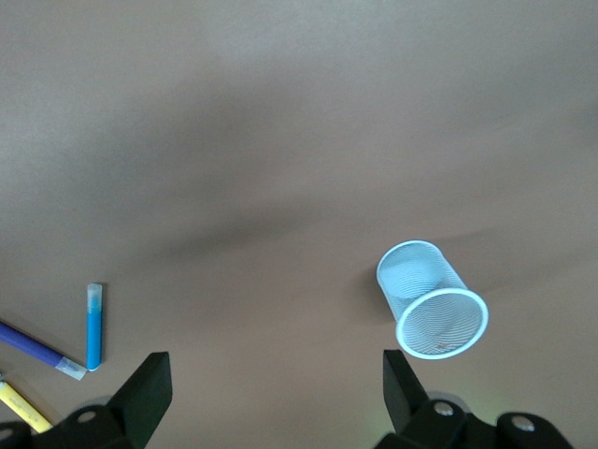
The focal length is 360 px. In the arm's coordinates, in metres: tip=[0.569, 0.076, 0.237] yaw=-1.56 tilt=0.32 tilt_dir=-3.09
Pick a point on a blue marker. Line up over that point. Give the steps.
Blue marker: at (94, 289)
Going straight down, the gripper lands at: (285, 185)
Offset right in the image ≈ -0.225 m
Offset up in the image ≈ -0.121 m
Image right, in the arm's axes = (cos(yaw), sin(yaw)) = (cos(-1.56), sin(-1.56)) = (0.011, -1.000)
Image up, in the arm's axes = (-sin(yaw), cos(yaw)) = (1.000, 0.011)
Move = offset right · image right + offset up · image up = -0.225 · (0.011, -1.000) + (-0.121) · (1.000, 0.011) = (-0.123, 0.224) m
Goal = tip + move = (0.569, 0.076) + (-0.123, 0.224) = (0.446, 0.300) m
Length of the move = √((-0.123)² + 0.224²) = 0.256 m
Lined up before moving (within 0.02 m)? 0.256 ≥ 0.02, so no
